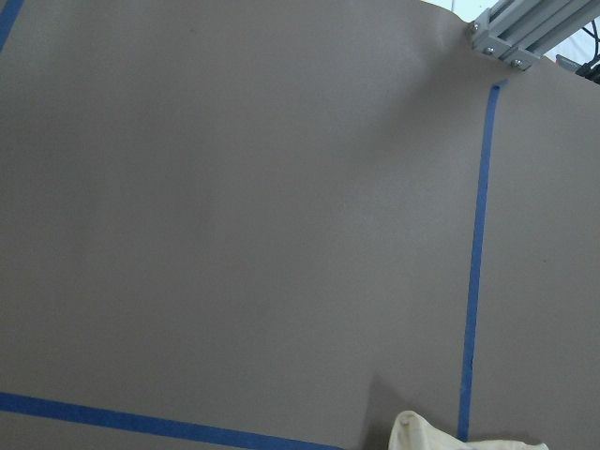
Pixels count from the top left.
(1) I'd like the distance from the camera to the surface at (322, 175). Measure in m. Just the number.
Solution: 0.348
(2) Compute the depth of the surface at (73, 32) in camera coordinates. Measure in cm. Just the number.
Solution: 31.2
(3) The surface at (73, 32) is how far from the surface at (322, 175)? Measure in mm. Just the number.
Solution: 209
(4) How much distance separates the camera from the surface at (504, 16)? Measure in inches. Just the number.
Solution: 15.1
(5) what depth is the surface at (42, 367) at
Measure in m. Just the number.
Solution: 0.264
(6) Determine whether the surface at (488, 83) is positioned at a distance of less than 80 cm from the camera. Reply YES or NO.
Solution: YES.
